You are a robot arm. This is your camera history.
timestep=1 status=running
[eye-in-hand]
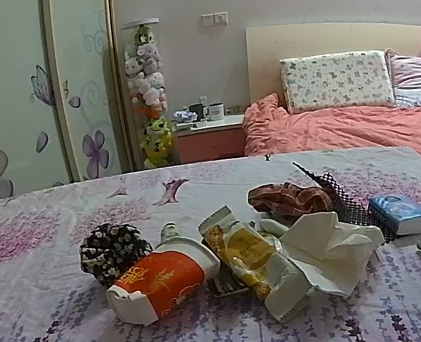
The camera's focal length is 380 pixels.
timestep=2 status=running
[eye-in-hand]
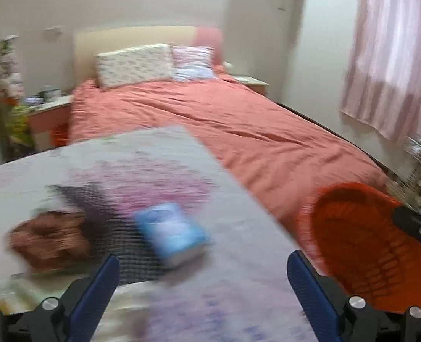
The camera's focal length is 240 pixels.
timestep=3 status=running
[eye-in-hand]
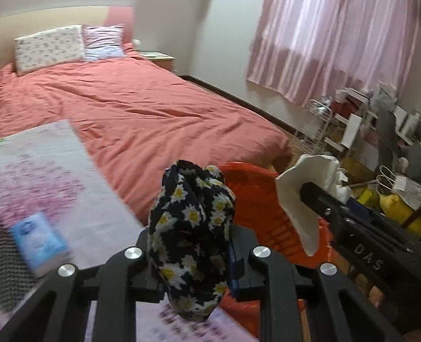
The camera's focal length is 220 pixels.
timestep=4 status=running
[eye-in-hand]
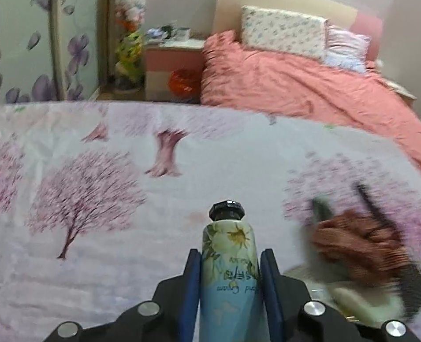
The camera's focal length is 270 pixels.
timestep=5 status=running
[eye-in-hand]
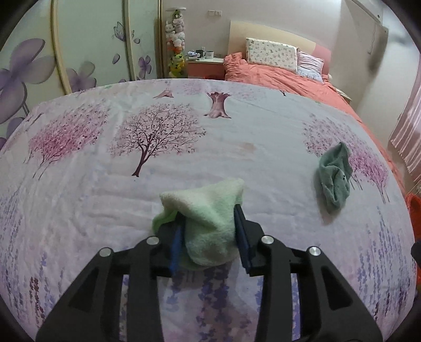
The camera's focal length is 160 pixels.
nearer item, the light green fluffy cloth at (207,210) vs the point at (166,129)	the light green fluffy cloth at (207,210)
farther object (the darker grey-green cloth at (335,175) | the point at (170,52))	the point at (170,52)
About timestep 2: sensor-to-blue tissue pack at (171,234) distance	220 millimeters
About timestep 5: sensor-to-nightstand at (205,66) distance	1561 millimeters
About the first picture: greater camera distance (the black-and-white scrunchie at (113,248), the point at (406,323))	the black-and-white scrunchie at (113,248)
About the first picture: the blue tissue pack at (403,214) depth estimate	377 millimeters
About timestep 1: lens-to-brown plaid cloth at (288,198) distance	387 millimeters
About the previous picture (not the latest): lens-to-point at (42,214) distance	231 millimeters
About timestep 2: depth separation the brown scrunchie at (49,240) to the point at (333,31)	1987 millimeters
